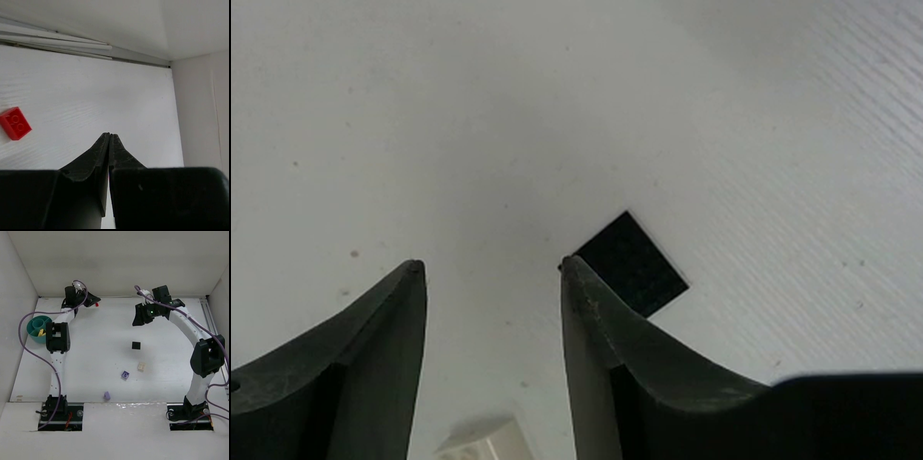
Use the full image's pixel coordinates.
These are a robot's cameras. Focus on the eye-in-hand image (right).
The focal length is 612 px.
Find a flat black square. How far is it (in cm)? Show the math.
Position in the image: (631, 264)
Edges: (600, 231), (662, 308)
Size in pixels = sqrt((662 - 600)**2 + (308 - 231)**2) = 99 px
Actual size ~ 4.8 cm
Distance = focal length * actual size / size in pixels = 612 * 4.8 / 99 = 29.7 cm
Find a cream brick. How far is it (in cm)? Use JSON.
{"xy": [486, 459], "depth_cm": 32.8}
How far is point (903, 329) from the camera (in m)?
0.258
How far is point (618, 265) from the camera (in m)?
0.305
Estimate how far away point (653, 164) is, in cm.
29.4
